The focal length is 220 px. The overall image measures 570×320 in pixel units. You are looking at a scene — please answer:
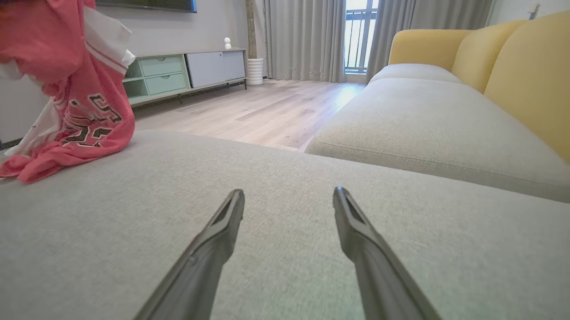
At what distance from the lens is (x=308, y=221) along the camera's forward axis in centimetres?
21.4

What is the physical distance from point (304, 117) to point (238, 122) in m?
0.557

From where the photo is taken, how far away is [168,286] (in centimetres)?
5.9

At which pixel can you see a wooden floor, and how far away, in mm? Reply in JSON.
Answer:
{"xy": [266, 106], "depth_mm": 2209}

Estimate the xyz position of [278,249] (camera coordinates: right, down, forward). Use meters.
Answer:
(-0.006, 0.061, 0.186)

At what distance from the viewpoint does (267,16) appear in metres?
3.460

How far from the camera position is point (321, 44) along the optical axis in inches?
131.30

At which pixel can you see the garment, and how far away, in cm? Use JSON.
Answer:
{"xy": [79, 111], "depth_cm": 34.9}

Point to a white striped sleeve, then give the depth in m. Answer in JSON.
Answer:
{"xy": [106, 35], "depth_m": 0.320}

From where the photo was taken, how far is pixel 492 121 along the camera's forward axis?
1.861 feet

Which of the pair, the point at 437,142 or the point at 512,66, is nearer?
the point at 437,142

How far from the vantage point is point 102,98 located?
1.175ft

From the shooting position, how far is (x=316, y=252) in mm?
182

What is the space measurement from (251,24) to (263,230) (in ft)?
11.634

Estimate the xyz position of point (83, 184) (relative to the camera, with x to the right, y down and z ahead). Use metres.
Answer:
(-0.279, 0.010, 0.293)

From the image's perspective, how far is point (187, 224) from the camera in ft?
0.708

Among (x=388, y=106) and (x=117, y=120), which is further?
(x=388, y=106)

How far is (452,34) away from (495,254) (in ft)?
8.659

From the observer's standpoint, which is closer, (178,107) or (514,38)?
(514,38)

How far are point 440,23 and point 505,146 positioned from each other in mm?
3185
